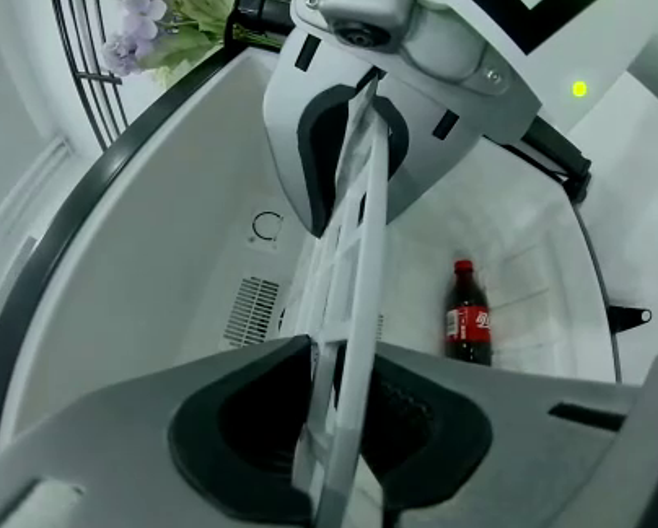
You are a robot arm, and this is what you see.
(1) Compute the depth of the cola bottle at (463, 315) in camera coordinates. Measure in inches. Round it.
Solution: 13
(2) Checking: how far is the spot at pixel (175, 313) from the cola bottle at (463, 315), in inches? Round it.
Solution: 14
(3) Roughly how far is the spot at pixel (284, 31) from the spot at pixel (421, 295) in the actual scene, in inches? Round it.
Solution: 15
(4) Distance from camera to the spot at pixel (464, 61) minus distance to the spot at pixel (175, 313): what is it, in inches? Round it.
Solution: -6
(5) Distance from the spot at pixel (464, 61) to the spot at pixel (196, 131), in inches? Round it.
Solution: 7
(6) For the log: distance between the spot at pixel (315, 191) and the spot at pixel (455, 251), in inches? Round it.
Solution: 14
